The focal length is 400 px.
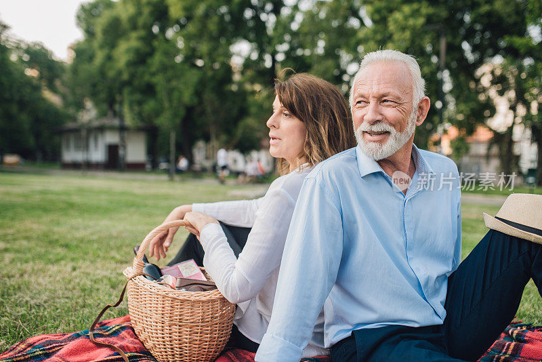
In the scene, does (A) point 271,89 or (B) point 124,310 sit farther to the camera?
(B) point 124,310

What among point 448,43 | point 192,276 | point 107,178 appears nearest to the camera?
point 192,276

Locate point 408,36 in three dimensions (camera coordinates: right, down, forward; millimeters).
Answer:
(6022, -6289, 17391)

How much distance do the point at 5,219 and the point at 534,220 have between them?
921 centimetres

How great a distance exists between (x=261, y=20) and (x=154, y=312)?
27845 mm

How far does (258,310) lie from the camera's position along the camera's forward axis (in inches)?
91.9

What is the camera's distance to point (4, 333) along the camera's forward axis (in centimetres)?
300

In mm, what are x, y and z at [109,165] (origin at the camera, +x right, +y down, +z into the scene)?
(-14839, -1462, 36562)

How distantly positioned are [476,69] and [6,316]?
24.4 meters

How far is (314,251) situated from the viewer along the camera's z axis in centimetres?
175

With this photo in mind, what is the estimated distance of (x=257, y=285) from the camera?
80.4 inches

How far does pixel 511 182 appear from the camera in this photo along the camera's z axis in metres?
4.14

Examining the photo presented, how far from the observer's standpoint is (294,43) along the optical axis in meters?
25.0

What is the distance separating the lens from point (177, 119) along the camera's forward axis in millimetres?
25641

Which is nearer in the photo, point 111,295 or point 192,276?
point 192,276

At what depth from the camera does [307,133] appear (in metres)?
2.37

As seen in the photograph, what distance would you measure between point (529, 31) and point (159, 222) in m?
17.1

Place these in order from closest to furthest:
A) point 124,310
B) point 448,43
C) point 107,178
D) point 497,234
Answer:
point 497,234 → point 124,310 → point 448,43 → point 107,178

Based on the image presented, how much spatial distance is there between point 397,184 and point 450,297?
0.67 m

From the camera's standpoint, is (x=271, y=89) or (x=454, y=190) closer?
(x=454, y=190)

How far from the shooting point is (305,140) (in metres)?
2.39

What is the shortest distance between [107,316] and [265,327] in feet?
5.94

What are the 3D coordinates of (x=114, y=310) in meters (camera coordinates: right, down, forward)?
(-1.39, 1.15, 3.54)
